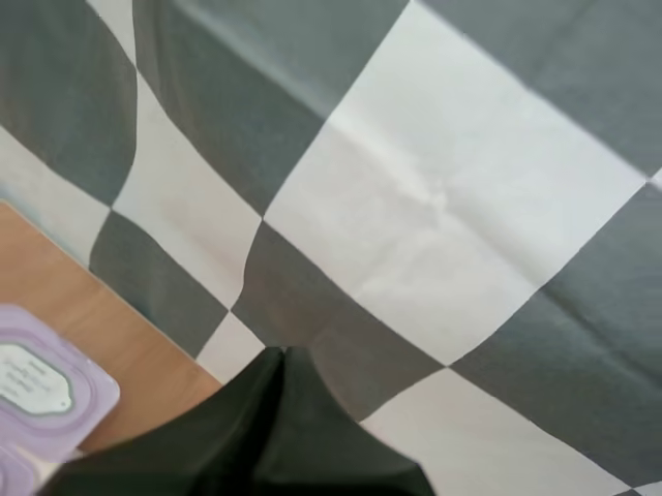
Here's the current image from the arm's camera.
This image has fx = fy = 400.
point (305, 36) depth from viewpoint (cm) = 22.4
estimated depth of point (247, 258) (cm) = 31.3
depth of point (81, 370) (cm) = 30.1
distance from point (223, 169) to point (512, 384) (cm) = 23.7
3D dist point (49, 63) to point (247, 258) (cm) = 24.5
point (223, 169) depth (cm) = 27.4
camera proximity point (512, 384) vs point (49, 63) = point (512, 384)
